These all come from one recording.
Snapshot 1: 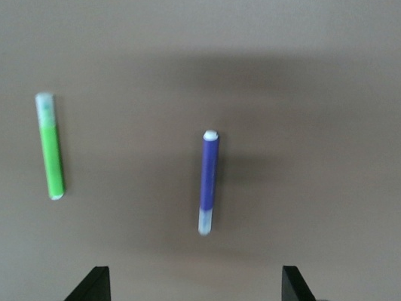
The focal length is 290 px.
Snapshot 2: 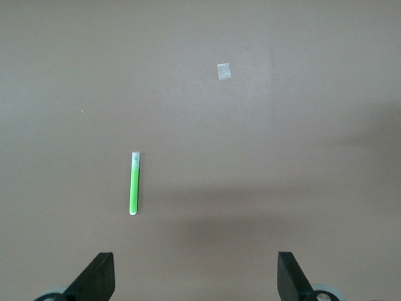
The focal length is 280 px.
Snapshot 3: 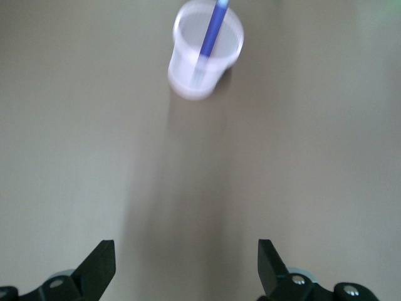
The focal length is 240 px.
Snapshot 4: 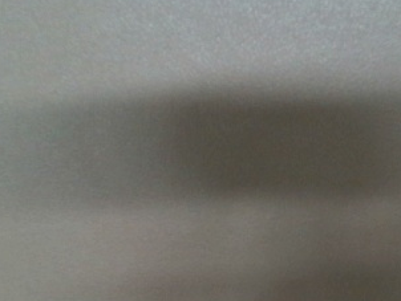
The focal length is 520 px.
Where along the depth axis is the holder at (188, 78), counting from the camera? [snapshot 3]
338 mm
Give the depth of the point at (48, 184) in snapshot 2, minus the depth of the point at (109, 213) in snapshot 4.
467 mm
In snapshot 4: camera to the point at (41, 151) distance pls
147 mm
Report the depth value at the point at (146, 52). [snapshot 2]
565 mm
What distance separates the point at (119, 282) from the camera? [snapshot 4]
151 mm
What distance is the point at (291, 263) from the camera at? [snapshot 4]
140 mm
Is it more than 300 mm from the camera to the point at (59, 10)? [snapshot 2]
Yes
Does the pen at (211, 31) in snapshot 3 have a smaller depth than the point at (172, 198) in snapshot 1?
Yes
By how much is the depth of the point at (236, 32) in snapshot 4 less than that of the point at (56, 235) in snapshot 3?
170 mm
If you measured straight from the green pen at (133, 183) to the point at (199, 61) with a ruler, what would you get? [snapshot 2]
284 mm
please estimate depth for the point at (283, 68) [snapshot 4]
131 mm
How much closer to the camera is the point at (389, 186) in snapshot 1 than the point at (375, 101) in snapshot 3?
181 mm
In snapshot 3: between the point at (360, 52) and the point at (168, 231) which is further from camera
The point at (360, 52)
